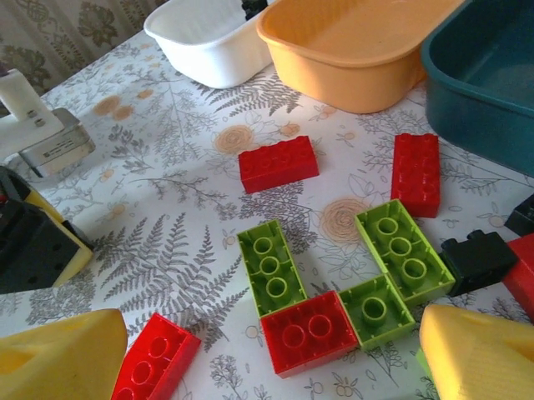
- Moving the center of a region of interest from the red lego at (309, 333) over to the lime green brick at (405, 256), is the horizontal move to the left or right?
- Right.
- The red lego at (309, 333) is not as close as the lime green brick at (405, 256) to which side edge of the photo, left or right?
- Right.
- In a top-to-bottom list of what's in the photo, would the lime green brick at (405, 256) be placed ahead of the red lego at (309, 333)?
- Yes.
- Scanning this image right to left, as in Arabic, would you reach the orange container at (359, 64) after or before the centre?
- Before.
